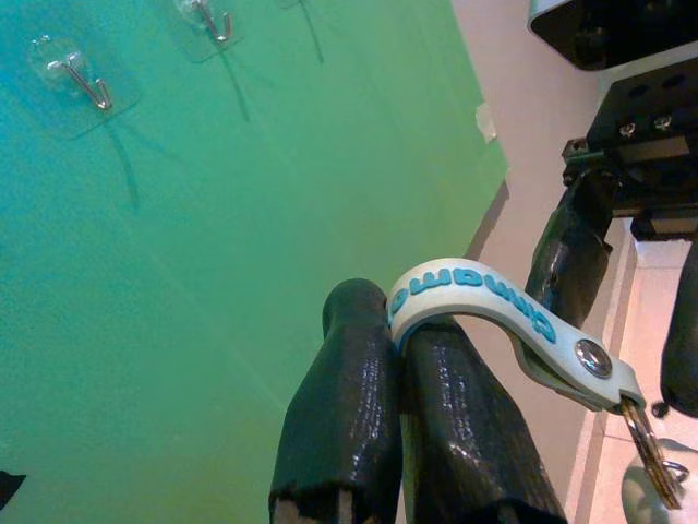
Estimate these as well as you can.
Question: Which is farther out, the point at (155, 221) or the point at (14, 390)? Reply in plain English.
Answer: Probably the point at (155, 221).

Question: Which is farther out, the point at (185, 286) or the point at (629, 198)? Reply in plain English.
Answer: Probably the point at (185, 286).

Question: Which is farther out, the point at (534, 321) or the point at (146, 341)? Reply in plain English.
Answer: Probably the point at (146, 341).

